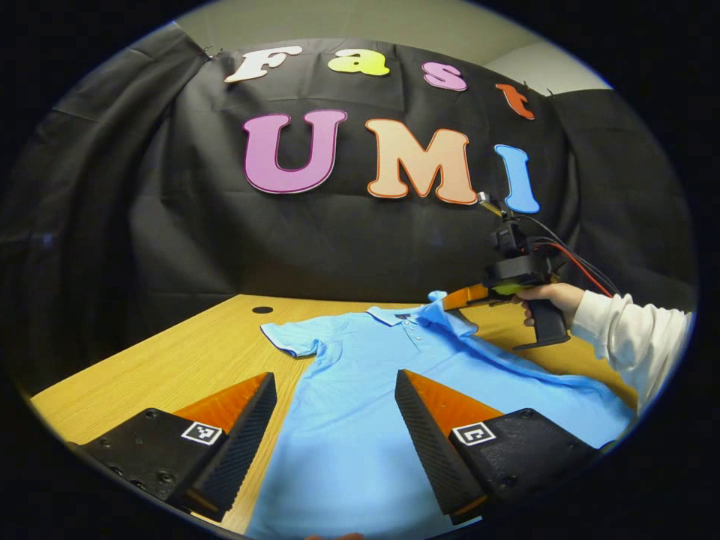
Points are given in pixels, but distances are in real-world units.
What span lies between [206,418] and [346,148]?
731mm

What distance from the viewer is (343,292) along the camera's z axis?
67.4cm

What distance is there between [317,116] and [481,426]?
0.833 meters

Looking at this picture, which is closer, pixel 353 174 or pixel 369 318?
pixel 369 318

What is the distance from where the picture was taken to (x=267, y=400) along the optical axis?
0.367ft

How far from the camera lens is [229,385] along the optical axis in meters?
0.232

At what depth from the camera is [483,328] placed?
46.4 cm

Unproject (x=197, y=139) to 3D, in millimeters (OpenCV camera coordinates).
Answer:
(-538, -520, 560)

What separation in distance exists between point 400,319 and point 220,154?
0.765 m

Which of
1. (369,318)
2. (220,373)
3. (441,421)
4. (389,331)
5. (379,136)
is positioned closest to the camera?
(441,421)

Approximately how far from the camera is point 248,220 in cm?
62.5

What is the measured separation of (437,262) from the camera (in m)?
0.676

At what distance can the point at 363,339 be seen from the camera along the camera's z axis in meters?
0.419

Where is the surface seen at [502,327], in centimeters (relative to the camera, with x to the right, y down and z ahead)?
(32.8, 14.4, 46.5)

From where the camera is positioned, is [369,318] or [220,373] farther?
[369,318]

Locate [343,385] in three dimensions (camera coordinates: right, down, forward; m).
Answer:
(-0.018, 0.164, 0.269)

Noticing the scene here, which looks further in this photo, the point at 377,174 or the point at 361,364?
the point at 377,174

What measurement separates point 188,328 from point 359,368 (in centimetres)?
35.2

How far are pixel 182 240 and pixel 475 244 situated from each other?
35.83 inches

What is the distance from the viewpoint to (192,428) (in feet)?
0.182

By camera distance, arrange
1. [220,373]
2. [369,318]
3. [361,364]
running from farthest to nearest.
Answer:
[369,318], [361,364], [220,373]

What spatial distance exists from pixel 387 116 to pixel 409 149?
0.155 meters

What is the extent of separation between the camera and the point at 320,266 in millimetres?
660
